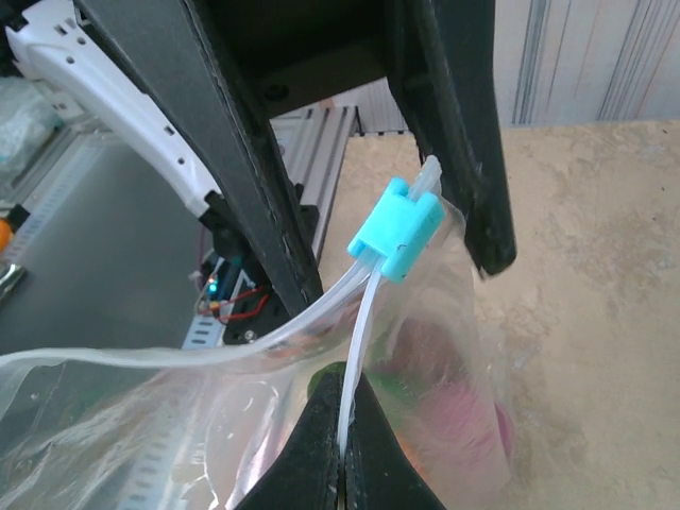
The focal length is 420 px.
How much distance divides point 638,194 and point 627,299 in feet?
0.459

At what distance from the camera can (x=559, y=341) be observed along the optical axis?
38.4 centimetres

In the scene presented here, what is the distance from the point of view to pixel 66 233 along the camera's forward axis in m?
0.630

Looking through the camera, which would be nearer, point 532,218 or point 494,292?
point 494,292

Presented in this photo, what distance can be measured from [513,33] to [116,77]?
47.2 centimetres

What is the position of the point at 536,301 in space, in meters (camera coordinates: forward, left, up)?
(0.412, -0.196, -0.048)

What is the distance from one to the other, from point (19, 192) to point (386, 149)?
25.21 inches

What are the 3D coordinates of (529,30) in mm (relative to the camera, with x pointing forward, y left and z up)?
(528, -244, 283)

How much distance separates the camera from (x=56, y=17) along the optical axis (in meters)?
0.320

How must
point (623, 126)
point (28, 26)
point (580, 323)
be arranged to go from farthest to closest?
point (623, 126)
point (580, 323)
point (28, 26)

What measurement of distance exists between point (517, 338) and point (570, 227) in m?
0.149

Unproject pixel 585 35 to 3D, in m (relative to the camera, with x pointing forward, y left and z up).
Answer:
(0.520, -0.311, 0.272)

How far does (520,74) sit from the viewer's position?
22.65 inches

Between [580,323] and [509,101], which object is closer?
[580,323]

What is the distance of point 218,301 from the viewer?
1.592ft

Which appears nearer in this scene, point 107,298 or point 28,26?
point 28,26

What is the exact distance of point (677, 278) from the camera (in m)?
0.395

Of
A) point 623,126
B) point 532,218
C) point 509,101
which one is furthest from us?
point 509,101

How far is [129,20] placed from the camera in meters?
0.071

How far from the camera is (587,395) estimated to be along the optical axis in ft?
1.155

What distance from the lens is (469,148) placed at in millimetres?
85

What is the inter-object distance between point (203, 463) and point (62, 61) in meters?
0.357

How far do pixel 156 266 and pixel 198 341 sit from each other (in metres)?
0.143
